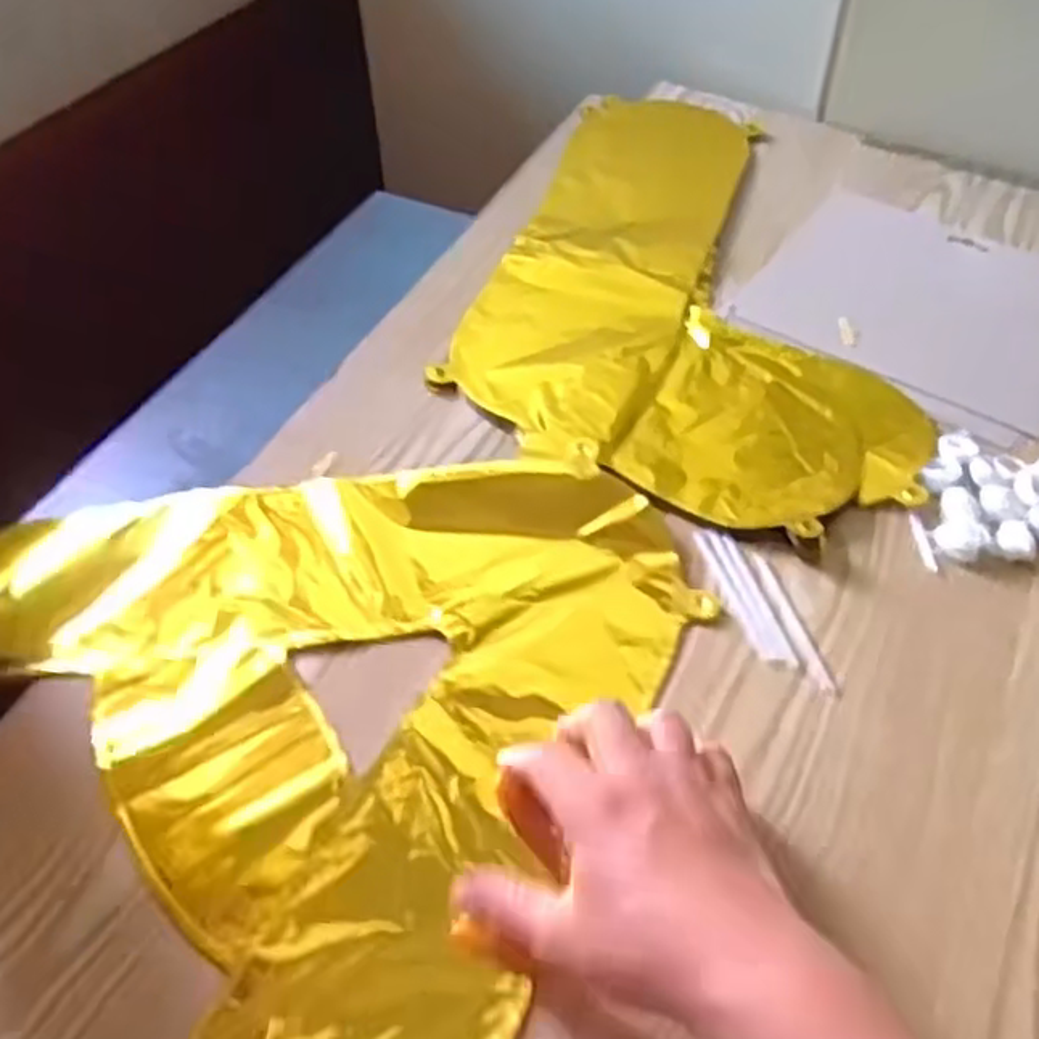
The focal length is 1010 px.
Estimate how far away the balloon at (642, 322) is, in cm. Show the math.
Opposite edges: (506, 251), (924, 503)
Physical span: about 31.4 cm
Span in pixels = sqrt((924 - 506)^2 + (503 - 251)^2) = 488 px
Depth = focal length * physical span / span in pixels = 1010 * 31.4 / 488 = 65.0 cm
